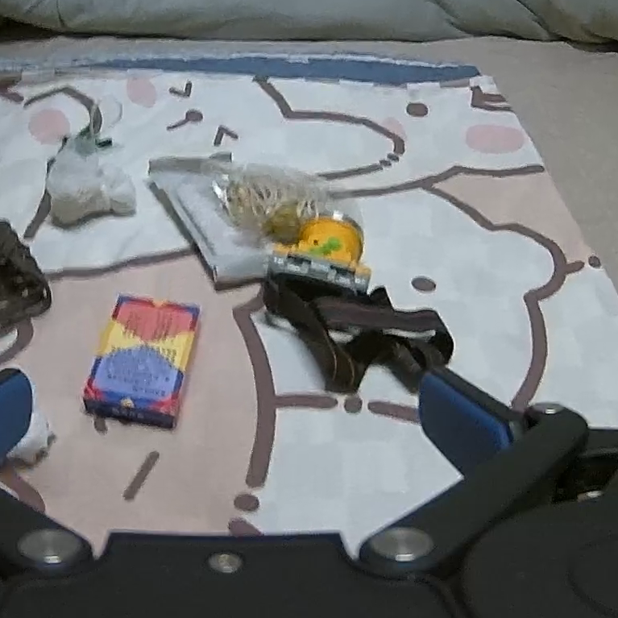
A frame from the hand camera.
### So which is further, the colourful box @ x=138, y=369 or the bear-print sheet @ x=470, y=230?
The bear-print sheet.

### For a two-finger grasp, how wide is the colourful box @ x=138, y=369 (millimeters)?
60 millimeters.

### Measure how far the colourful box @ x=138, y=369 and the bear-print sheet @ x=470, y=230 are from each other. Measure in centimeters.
31.3 centimeters.

